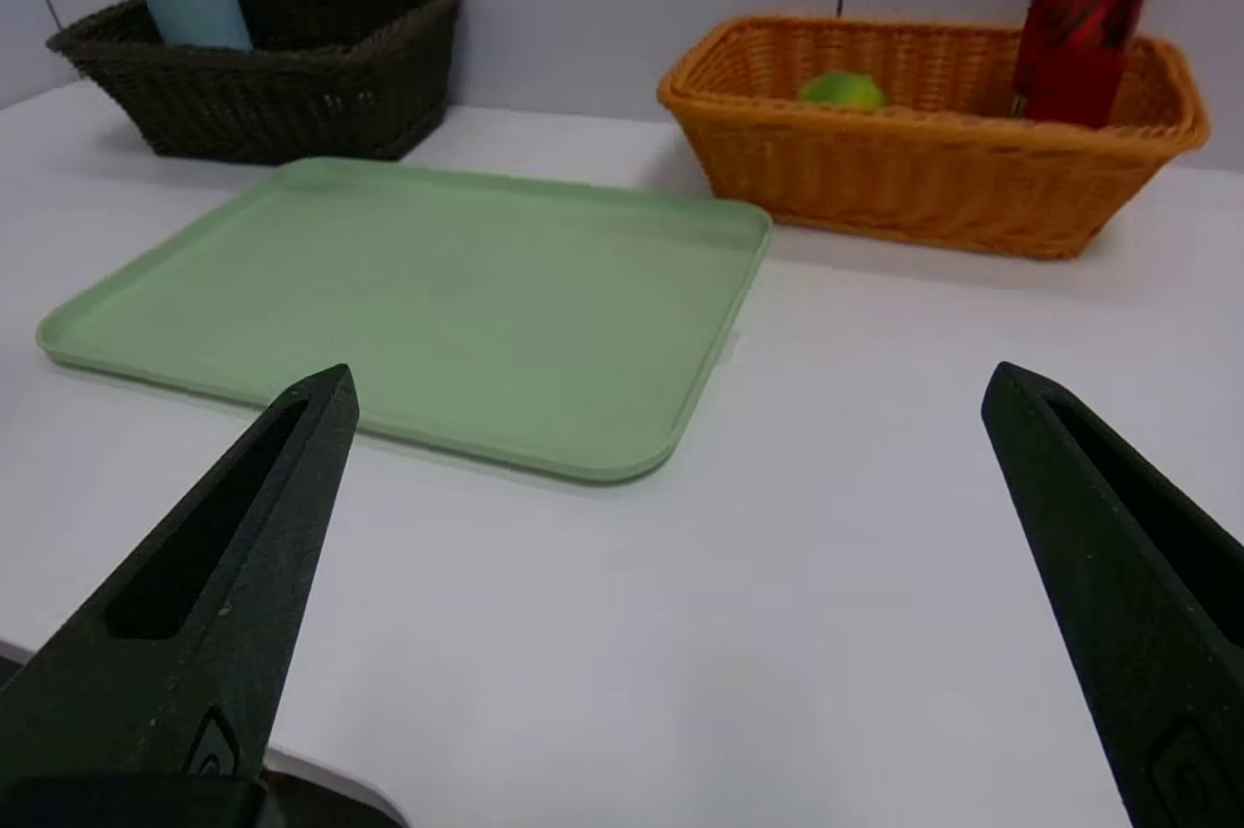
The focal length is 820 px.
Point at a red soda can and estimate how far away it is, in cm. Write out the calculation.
Location: (1069, 101)
Edge pixels: (1023, 27), (1125, 52)
Size in the image = √((1125 - 1023)² + (52 - 27)²) = 105 px
Actual size ≈ 5.4 cm
Depth = focal length × actual size / size in the image = 820 × 5.4 / 105 = 42.2 cm
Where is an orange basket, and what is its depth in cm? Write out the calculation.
Location: (928, 173)
Edge pixels: (675, 116), (1175, 154)
Size in the image = √((1175 - 675)² + (154 - 116)²) = 501 px
Actual size ≈ 25.4 cm
Depth = focal length × actual size / size in the image = 820 × 25.4 / 501 = 41.6 cm
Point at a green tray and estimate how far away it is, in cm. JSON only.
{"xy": [520, 302], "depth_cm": 47.2}
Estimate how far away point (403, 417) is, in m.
0.400
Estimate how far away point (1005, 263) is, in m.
0.480
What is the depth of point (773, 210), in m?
0.529
